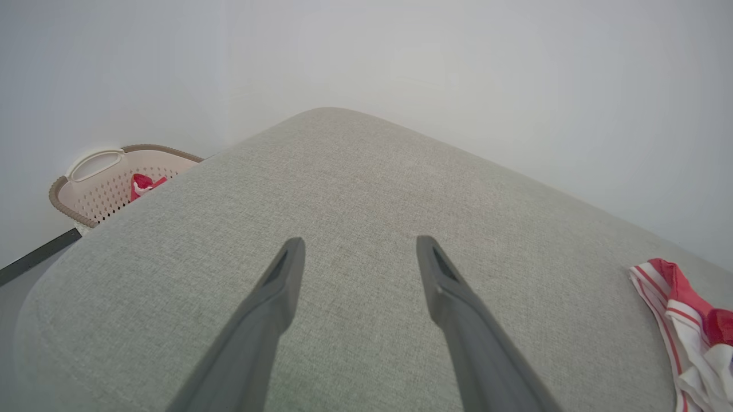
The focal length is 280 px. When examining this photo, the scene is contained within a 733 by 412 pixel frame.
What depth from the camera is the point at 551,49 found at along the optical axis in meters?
0.45

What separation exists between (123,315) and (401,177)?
0.28m

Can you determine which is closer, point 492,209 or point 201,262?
point 201,262

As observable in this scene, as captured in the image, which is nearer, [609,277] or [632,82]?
[609,277]

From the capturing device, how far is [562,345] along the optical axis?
0.708ft

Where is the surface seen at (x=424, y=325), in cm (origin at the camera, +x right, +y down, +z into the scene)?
(4.3, 9.3, 20.6)

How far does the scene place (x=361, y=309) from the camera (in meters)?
0.20

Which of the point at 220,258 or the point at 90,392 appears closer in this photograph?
the point at 90,392

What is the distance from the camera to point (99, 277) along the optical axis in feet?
0.58

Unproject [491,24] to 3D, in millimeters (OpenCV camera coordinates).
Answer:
(212, -296, 465)

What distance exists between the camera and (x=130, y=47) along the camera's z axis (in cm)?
49.6

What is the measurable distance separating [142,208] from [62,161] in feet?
1.42

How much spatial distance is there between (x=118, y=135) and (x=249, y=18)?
37.1cm

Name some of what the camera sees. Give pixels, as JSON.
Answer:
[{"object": "garment", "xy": [687, 320]}]

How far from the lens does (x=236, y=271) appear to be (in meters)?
0.20

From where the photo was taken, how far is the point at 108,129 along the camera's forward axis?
527 mm

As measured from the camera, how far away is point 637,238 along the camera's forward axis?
1.176 ft

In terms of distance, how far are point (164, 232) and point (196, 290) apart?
0.201ft
